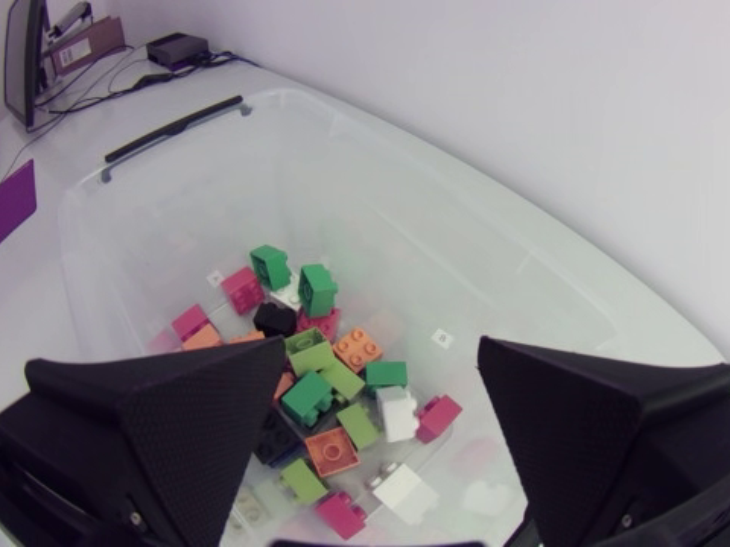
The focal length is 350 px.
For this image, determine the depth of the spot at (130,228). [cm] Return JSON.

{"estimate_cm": 20.4}

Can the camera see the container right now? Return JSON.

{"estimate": true}

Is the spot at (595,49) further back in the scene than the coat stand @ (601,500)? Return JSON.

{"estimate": null}

